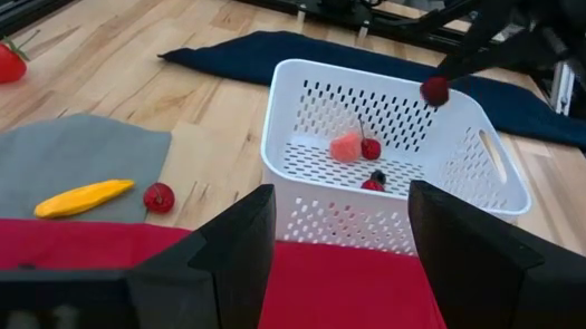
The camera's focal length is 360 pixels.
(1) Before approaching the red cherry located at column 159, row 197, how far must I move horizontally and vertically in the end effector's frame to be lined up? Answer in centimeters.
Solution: left: 12.5 centimeters, then down: 8.5 centimeters
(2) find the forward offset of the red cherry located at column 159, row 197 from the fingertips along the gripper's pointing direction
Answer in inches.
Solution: 5.8 inches
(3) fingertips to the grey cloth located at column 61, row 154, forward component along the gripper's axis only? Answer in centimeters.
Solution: 17.2 centimeters
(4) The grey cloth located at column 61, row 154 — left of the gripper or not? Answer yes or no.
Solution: yes
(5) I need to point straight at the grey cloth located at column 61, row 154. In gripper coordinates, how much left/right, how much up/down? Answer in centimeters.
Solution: left: 21.0 centimeters, then down: 5.9 centimeters
